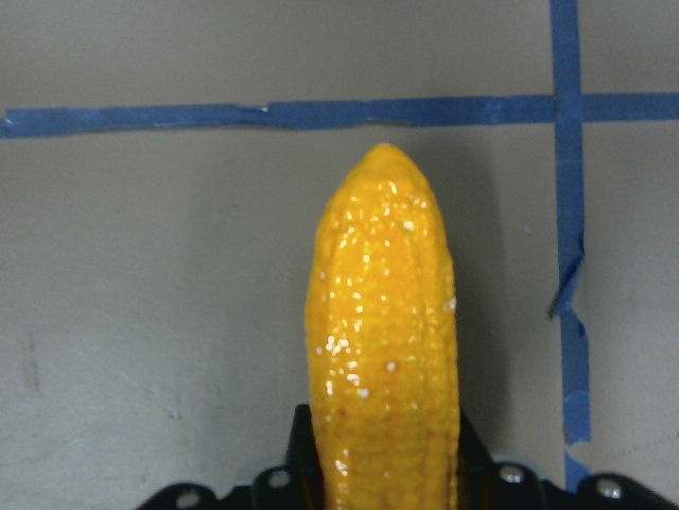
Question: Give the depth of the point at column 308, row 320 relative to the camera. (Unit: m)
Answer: 0.144 meters

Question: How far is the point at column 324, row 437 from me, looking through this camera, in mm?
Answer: 134 millimeters

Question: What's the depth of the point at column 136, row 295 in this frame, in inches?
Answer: 6.7 inches

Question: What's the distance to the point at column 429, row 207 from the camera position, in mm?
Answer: 140 millimeters

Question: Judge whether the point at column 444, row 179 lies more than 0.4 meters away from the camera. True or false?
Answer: False

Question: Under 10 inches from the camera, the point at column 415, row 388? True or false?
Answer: True

